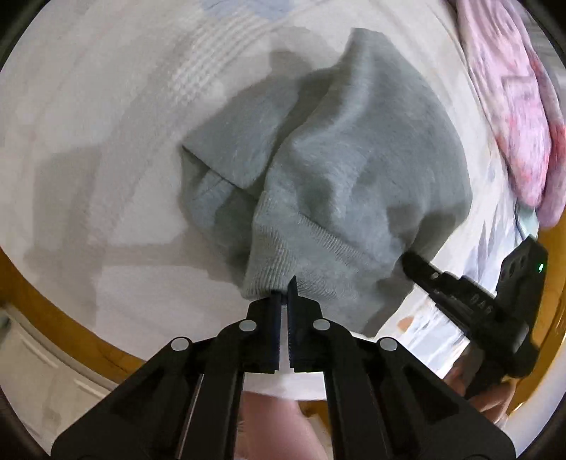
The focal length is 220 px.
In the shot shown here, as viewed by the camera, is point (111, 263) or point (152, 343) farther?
point (152, 343)

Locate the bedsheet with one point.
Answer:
(105, 124)

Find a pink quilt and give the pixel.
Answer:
[513,106]

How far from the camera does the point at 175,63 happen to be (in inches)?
4.04

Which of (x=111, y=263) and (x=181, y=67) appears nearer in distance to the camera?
(x=181, y=67)

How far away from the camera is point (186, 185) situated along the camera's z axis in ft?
0.436

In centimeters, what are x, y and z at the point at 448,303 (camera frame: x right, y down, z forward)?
(13.3, 5.9, 13.1)

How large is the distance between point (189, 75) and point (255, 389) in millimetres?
337

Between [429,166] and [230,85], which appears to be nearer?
[230,85]

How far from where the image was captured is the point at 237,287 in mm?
165

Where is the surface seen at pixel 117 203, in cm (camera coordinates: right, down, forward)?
(-11.8, -1.8, 12.1)

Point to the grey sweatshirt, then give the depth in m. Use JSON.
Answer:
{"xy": [354, 170], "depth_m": 0.131}

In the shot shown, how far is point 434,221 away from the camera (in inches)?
7.08

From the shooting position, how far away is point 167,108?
0.113 meters

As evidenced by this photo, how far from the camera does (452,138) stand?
147 mm

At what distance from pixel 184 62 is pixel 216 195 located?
10.0 cm

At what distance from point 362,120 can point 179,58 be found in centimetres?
13.3

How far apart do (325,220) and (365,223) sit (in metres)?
0.035

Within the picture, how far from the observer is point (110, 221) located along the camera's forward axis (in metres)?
0.122

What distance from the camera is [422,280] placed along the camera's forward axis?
15.7 centimetres
